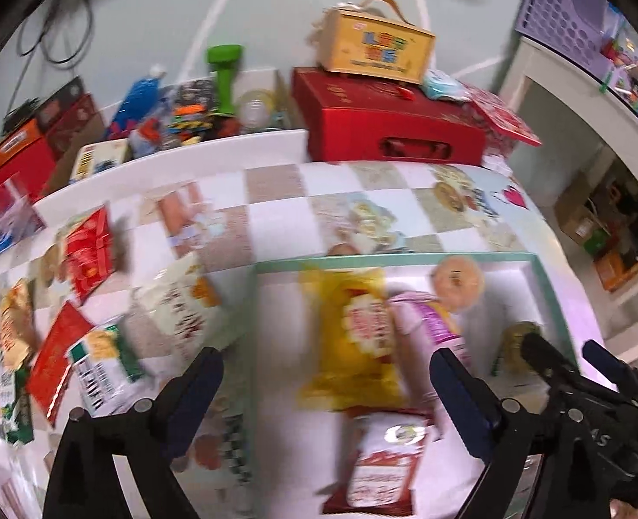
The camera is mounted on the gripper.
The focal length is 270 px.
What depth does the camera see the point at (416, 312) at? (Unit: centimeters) 16.2 centimeters
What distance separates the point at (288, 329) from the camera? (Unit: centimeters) 19.3 centimeters
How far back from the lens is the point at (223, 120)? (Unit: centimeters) 39.3 centimeters
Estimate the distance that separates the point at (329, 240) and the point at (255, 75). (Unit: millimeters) 443 millimeters
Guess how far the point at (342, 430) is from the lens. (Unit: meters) 0.154 meters
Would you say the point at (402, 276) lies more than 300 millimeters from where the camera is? No
